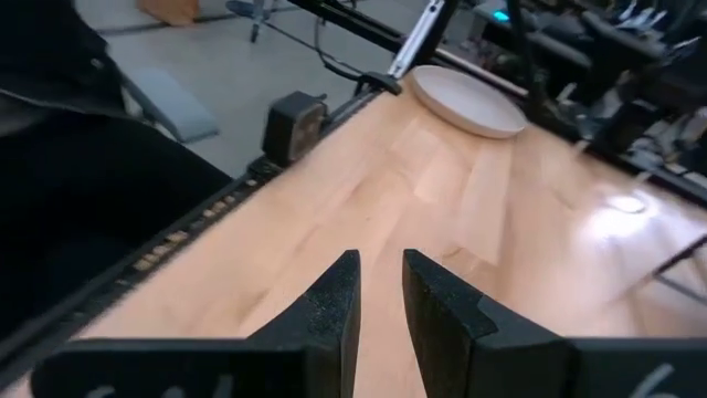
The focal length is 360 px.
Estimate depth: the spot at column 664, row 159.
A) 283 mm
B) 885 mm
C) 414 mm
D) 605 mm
D
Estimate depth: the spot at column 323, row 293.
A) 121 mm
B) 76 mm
B
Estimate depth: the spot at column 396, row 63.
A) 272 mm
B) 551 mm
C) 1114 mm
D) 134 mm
B
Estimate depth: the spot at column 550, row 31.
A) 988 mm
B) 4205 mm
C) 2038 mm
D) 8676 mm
A
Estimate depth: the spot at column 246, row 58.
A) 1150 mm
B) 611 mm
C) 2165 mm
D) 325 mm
C
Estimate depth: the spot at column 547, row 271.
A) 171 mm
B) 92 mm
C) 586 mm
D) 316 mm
D
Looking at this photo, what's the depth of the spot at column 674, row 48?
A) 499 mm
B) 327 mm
A
